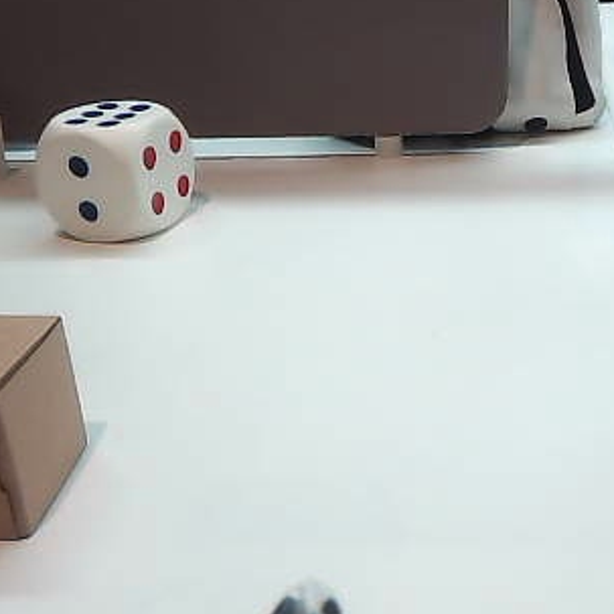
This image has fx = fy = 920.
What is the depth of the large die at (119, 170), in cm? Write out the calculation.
True span: about 10.5 cm
Opposite edges: (37, 170), (193, 170)
Span in the image = 193 - 37 = 156 px
Distance = focal length * true span / span in the image = 920 * 10.5 / 156 = 61.9 cm
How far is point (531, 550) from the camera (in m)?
0.347
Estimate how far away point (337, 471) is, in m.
0.396
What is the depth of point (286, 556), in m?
0.350
